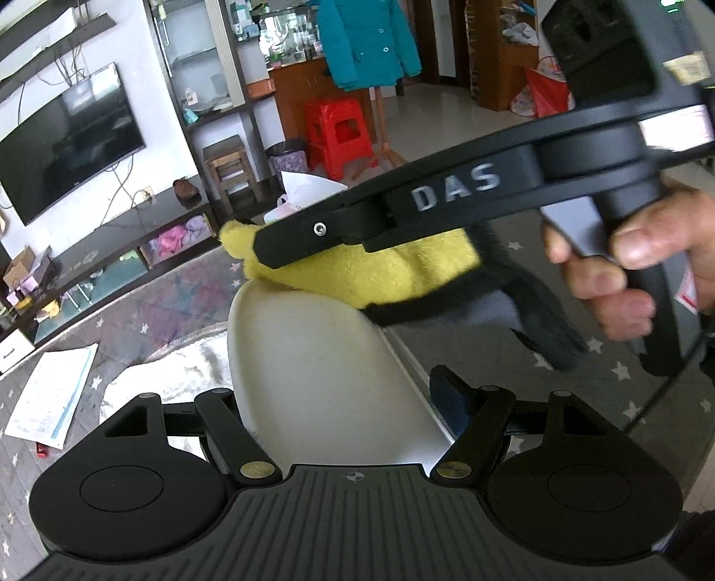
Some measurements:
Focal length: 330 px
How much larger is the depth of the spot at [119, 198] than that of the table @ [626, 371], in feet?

5.0 ft

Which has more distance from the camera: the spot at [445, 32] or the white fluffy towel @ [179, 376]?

the spot at [445, 32]

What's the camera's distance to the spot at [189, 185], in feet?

5.6 ft

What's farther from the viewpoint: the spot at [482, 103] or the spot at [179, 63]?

the spot at [482, 103]

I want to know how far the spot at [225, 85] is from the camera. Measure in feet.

4.8 ft

